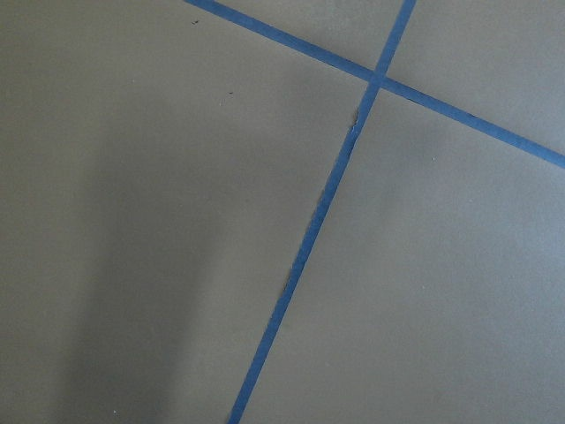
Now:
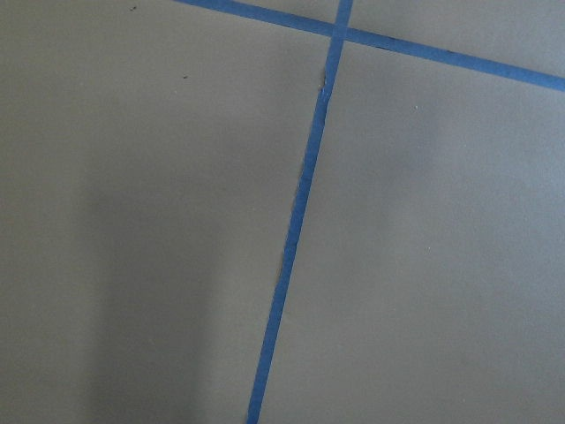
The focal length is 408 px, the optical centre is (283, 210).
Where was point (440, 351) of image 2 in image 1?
[417, 383]
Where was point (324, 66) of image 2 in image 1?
[358, 107]
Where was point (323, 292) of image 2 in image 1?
[321, 312]
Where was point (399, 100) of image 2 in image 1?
[419, 149]
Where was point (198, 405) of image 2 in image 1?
[185, 398]
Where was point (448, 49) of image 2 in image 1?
[469, 113]
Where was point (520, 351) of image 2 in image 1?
[489, 395]
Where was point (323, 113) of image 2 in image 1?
[350, 148]
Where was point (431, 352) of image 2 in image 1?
[409, 384]
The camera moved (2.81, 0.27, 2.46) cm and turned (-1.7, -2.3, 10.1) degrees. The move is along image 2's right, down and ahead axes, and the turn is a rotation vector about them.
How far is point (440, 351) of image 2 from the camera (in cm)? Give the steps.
Match in image 1: (417, 383)
Lens distortion: small
With the camera's turn undone = (417, 383) rotated by (1.7, 2.3, -10.1) degrees = (461, 344)
Shift in x = 461 − 440 = 21 px
Pixels from centre = 461 − 283 = 178 px
Depth = (focal length × move right − pixels from centre × move ahead) ÷ shift = (408 × 2.81 − 178 × 2.46) ÷ 21 = (1146.48 − 437.88) ÷ 21 = 708.6 ÷ 21 = 33.7 cm
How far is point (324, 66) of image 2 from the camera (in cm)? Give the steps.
Match in image 1: (358, 107)
Lens distortion: small
With the camera's turn undone = (358, 107) rotated by (1.7, 2.3, -10.1) degrees = (355, 80)
Shift in x = 355 − 324 = 31 px
Pixels from centre = 355 − 283 = 72 px
Depth = (focal length × move right − pixels from centre × move ahead) ÷ shift = (408 × 2.81 − 72 × 2.46) ÷ 31 = (1146.48 − 177.12) ÷ 31 = 969.36 ÷ 31 = 31.3 cm
